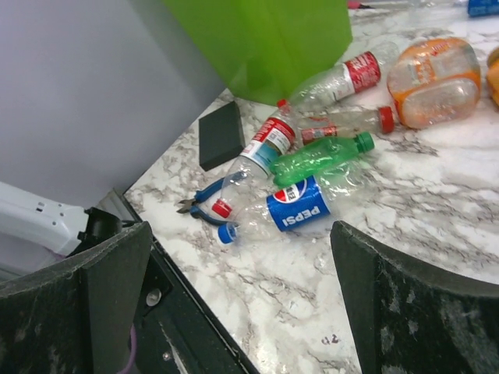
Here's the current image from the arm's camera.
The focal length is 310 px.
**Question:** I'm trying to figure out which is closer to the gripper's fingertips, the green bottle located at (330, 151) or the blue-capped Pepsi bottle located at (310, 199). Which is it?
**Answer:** the blue-capped Pepsi bottle

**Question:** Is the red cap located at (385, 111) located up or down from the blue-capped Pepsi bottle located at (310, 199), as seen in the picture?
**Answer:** up

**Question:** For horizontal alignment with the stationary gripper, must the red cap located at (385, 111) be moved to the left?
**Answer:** yes

